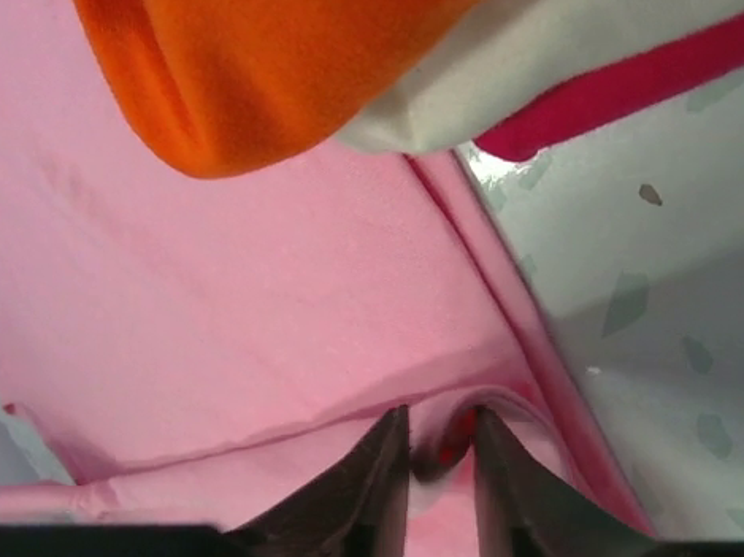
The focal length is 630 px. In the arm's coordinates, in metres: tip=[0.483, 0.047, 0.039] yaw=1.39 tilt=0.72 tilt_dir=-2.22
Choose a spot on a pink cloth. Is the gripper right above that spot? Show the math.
Pink cloth: pixel (199, 340)
Where the gripper would land: (498, 370)
Gap right in the picture ≈ -0.155 m
Gap up in the picture ≈ -0.053 m (measured parallel to the ground, though from here the point appears above the landing spot)
Picture right, in the arm's axes = (cos(yaw), sin(yaw)) = (cos(1.39), sin(1.39)) = (0.180, 0.984)
Picture up, in the arm's axes = (-sin(yaw), cos(yaw)) = (-0.984, 0.180)
Move = gap right × picture right + gap up × picture up = -0.155 × (0.180, 0.984) + (-0.053) × (-0.984, 0.180) = (0.024, -0.162) m
Goal = tip + move = (0.483, 0.047) + (0.024, -0.162) = (0.507, -0.115) m
Length of the move = √(0.024² + (-0.162)²) = 0.164 m
Lined up (within 0.02 m)? 0.164 ≥ 0.02, so no
